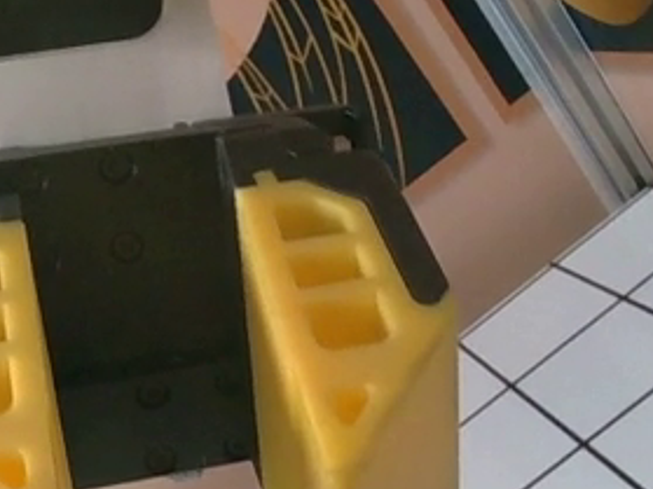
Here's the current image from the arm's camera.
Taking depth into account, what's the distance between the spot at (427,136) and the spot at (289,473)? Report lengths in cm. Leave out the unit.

68.2

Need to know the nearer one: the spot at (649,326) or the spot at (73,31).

spot at (73,31)

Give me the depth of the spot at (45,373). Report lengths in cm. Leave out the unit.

12.2

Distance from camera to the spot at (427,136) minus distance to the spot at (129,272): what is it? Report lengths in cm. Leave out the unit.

63.2

